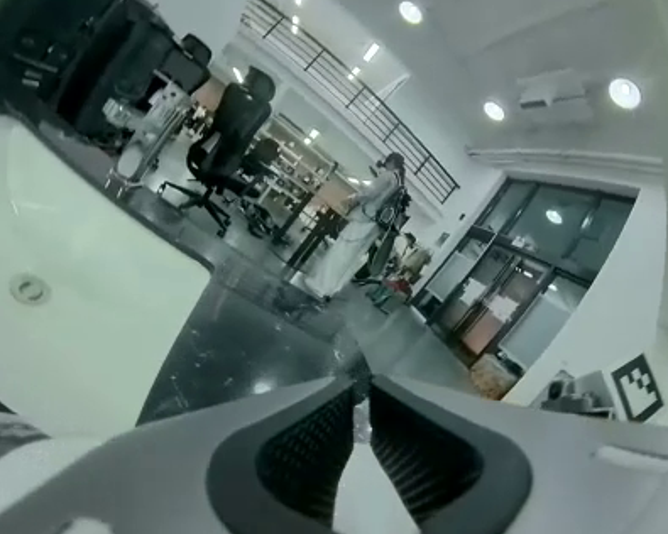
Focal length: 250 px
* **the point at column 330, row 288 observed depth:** 227 cm.
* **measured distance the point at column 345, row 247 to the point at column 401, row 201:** 64 cm.
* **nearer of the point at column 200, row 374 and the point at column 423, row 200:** The point at column 200, row 374.
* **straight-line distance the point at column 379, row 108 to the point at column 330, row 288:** 521 cm.
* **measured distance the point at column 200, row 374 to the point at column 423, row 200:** 671 cm.
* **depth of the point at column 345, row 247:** 218 cm.
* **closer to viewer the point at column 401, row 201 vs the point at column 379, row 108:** The point at column 401, row 201.
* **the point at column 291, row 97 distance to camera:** 506 cm.
